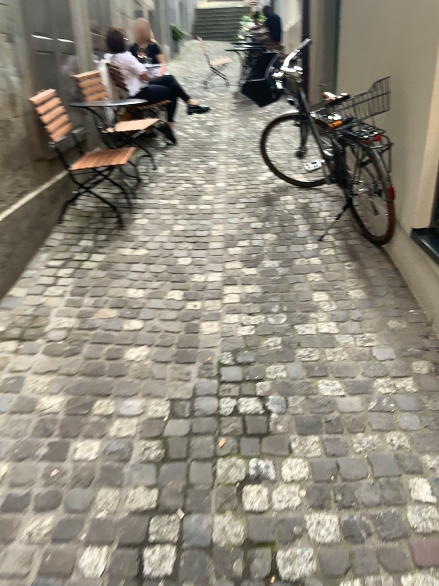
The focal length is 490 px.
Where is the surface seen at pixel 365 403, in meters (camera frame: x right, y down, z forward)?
(0.58, 0.46, 1.93)

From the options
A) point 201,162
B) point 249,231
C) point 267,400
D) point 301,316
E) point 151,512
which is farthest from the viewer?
point 201,162

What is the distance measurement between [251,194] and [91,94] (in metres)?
1.74

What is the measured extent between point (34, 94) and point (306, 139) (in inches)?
78.2

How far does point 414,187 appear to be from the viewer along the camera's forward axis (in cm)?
247

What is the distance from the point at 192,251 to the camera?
321 cm

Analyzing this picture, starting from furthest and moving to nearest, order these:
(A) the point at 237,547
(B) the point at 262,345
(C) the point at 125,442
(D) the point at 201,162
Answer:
(D) the point at 201,162 > (B) the point at 262,345 > (C) the point at 125,442 > (A) the point at 237,547

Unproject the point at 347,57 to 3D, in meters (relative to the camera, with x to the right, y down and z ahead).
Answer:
(1.04, -1.84, 3.94)

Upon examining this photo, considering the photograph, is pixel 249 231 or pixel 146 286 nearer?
pixel 146 286

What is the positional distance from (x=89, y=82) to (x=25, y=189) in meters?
1.83

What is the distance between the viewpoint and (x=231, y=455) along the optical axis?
1760 mm

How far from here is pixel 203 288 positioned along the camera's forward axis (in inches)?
110

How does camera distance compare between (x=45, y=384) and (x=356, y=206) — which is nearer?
(x=45, y=384)

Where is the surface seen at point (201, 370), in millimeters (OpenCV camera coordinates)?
(-77, 374, 2178)

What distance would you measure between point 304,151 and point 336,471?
109 inches

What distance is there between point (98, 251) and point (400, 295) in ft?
6.11

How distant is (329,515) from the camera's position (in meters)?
1.52

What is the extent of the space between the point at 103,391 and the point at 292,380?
2.63 feet

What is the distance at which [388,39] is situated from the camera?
111 inches

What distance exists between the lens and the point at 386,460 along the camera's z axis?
1682mm

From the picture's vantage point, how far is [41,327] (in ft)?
8.03

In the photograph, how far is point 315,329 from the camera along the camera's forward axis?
93.7 inches

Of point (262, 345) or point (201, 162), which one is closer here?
point (262, 345)
